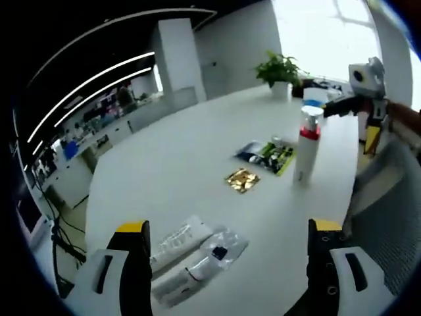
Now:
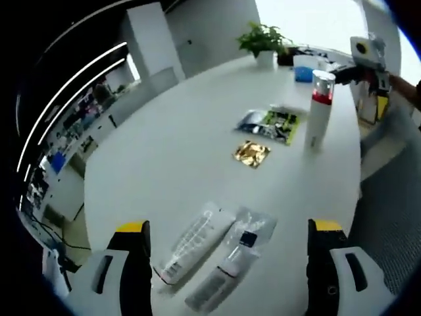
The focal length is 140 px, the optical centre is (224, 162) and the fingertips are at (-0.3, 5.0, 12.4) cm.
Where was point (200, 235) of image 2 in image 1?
[179, 240]
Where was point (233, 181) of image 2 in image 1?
[220, 202]
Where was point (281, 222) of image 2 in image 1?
[253, 244]
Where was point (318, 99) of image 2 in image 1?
[305, 135]
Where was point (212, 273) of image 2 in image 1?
[179, 272]
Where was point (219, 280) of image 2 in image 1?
[182, 279]
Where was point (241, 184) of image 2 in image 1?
[226, 205]
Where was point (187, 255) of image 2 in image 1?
[164, 253]
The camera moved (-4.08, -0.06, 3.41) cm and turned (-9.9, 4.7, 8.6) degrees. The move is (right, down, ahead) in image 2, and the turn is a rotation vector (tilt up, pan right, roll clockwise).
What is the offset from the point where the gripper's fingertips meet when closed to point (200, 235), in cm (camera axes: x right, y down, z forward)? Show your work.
In image 1: (179, 240)
Lens distortion: too large to triangulate
Depth: about 18.6 cm
Right of the camera: about -3.6 cm
Down from the camera: about 11.0 cm
Offset = (right, down, depth) - fingertips = (-3.6, 11.0, 18.6) - (-0.3, 5.0, 12.4) = (-3.3, 6.0, 6.2) cm
Would closing now pinch that exact spot? no
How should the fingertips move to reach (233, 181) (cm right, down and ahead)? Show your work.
In image 1: (220, 202)
Lens distortion: small
Corrected for the turn = (220, 202) rotated by (9.9, -4.7, -8.6) degrees = (213, 178)
Shift in x = 213 - 233 = -20 px
Pixels from centre = 213 - 224 = -11 px
Depth = (focal length * move right - pixels from centre * move ahead) / shift = (140 * (-4.08) - (-11) * 3.41) / (-20) = (-571.2 - (-37.51)) / (-20) = -533.69 / (-20) = 26.7 cm
Right of the camera = (x - centre x) * depth / focal length = (233 - 224) * 26.7 / 140 = 1.7 cm
Down from the camera = (y - centre y) * depth / focal length = (181 - 162) * 26.7 / 140 = 3.6 cm
Offset = (right, down, depth) - fingertips = (1.7, 3.6, 26.7) - (-0.3, 5.0, 12.4) = (2.0, -1.4, 14.3) cm
Would closing now pinch that exact spot? no
